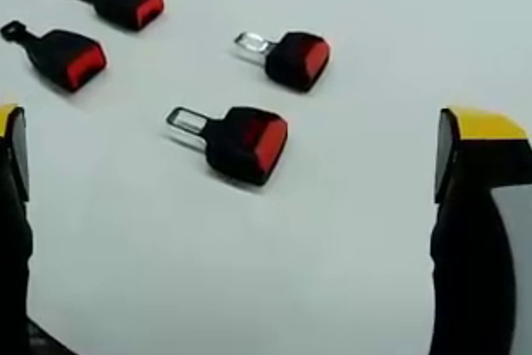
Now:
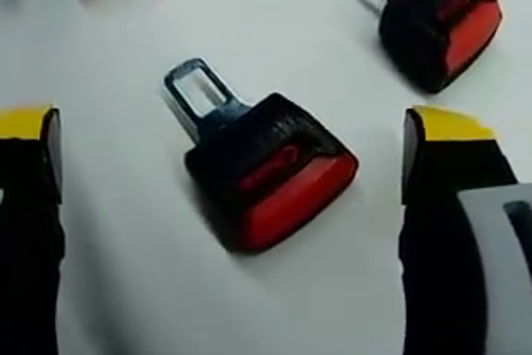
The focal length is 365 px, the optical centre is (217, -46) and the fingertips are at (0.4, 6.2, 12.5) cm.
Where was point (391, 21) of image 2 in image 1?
[271, 63]
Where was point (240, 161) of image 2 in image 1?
[237, 133]
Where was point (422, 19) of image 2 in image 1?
[288, 57]
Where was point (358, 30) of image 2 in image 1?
[253, 74]
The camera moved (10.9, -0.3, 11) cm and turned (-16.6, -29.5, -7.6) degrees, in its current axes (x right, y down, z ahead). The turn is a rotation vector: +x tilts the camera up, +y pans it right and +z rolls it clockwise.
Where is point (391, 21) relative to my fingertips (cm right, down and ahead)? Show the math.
Match in image 1: (271, 63)
Lens distortion: too large to triangulate
Depth ≈ 15.0 cm
Right of the camera ≈ 7.9 cm
Down from the camera ≈ 3.0 cm
Offset = (right, down, depth) - fingertips = (7.9, 3.0, 15.0) - (0.4, 6.2, 12.5) = (7.5, -3.2, 2.5) cm
If I closed now, would that point be between the fingertips? no
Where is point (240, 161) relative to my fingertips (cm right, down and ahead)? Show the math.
Match in image 1: (237, 133)
Lens distortion: significant, but it mostly cancels in the depth
Corrected for the turn = (237, 133) rotated by (16.6, 29.5, 7.6) degrees = (417, 45)
Disparity in x = 417 - 240 = 177 px
Pixels from centre = 417 - 217 = 200 px
Depth = (focal length × move right - pixels from centre × move ahead) / disparity = (365 × 10.9 - 200 × 11) / 177 = (3978.5 - 2200) / 177 = 1778.5 / 177 = 10.0 cm
Right of the camera ≈ 0.7 cm
Down from the camera ≈ 6.4 cm
Offset = (right, down, depth) - fingertips = (0.7, 6.4, 10.0) - (0.4, 6.2, 12.5) = (0.3, 0.2, -2.5) cm
If I closed now, would that point be between the fingertips? yes
